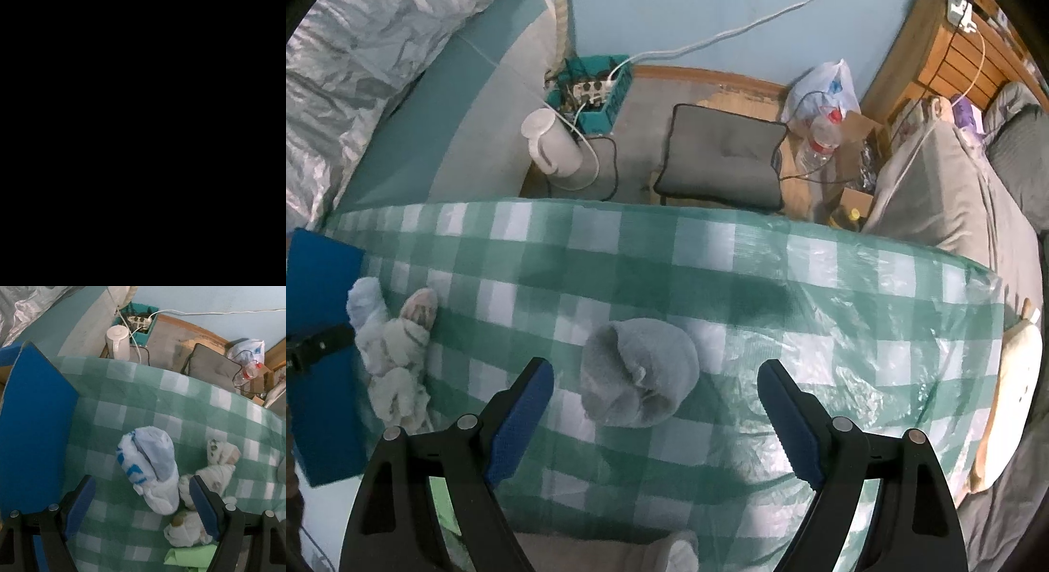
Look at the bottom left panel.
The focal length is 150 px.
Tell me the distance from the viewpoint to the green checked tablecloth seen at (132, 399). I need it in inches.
~6.9 in

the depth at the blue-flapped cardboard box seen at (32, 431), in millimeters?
~90 mm

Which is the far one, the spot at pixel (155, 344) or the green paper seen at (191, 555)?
The spot at pixel (155, 344)

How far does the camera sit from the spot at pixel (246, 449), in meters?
~0.178 m

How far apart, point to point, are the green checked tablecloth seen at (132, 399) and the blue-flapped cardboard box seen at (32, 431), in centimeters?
~11.6 cm

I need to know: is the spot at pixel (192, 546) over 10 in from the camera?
No

